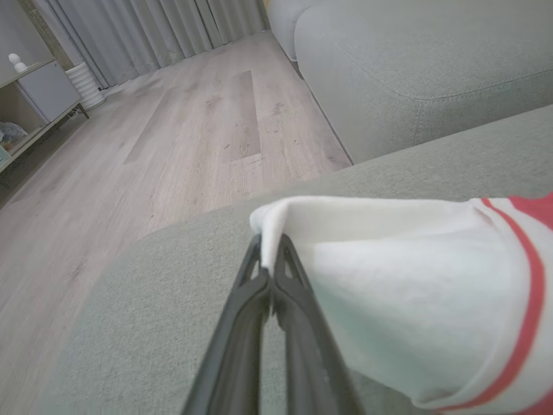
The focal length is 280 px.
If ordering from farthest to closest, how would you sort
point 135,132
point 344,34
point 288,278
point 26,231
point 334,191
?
point 135,132
point 26,231
point 344,34
point 334,191
point 288,278

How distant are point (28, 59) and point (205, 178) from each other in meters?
2.329

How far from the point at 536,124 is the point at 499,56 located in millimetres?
239

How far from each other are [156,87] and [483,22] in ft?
8.297

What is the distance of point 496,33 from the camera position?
0.448 metres

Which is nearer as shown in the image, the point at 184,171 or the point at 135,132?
the point at 184,171

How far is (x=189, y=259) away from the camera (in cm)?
24.9

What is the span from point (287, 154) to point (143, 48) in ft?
9.262

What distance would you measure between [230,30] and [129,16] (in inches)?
39.75

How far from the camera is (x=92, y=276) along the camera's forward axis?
2.666ft

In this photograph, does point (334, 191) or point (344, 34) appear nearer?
point (334, 191)

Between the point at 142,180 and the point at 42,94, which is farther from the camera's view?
the point at 42,94

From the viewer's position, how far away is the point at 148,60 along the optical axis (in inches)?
119.76

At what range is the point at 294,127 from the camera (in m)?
1.185

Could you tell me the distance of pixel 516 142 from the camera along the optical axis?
236 mm

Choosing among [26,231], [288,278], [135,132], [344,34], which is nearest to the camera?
[288,278]

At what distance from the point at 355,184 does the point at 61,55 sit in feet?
10.359

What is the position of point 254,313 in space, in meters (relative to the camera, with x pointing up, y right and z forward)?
(-0.027, -0.005, 0.070)

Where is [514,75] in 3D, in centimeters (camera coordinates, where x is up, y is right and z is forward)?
(18.4, 33.1, 39.1)

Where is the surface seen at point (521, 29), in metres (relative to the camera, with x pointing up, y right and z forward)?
(0.281, 0.386, 0.439)

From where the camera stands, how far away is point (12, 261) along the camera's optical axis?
1.009 metres

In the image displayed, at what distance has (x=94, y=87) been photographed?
254.6cm

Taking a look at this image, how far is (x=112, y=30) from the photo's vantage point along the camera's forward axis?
2830 millimetres
